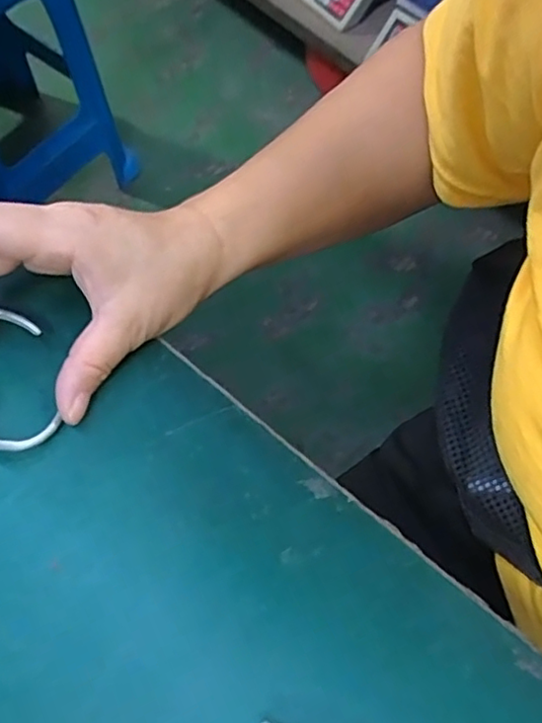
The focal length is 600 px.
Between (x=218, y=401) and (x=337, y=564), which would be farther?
(x=218, y=401)

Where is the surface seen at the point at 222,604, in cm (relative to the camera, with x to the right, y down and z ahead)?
(-2.1, 10.6, 24.8)

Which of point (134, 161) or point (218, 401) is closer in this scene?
point (218, 401)

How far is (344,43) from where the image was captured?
1186 mm

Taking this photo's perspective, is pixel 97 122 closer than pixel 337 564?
No

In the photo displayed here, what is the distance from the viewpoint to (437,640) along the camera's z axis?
0.814ft

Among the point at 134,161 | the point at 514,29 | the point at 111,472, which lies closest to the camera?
the point at 514,29

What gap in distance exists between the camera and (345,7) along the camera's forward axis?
3.761ft

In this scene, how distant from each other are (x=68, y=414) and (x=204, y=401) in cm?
6.4

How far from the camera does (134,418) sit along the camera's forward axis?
28.2 centimetres

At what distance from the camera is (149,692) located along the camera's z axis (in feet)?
0.75

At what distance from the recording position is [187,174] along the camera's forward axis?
1.29m

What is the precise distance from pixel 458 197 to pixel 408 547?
180mm

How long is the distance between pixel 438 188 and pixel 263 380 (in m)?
0.77

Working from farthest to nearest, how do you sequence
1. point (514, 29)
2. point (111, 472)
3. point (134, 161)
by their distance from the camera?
point (134, 161)
point (111, 472)
point (514, 29)

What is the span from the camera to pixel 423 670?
24.2 centimetres

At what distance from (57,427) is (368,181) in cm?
20.0

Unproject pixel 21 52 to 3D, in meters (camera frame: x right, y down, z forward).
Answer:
(-0.481, -0.581, 1.199)

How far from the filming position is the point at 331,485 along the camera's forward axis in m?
0.28

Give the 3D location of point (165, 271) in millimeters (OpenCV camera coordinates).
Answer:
(-49, -40, 277)

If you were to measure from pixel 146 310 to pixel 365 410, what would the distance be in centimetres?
85.8

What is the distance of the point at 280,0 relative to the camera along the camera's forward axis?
119.3 centimetres

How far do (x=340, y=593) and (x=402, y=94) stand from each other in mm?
247
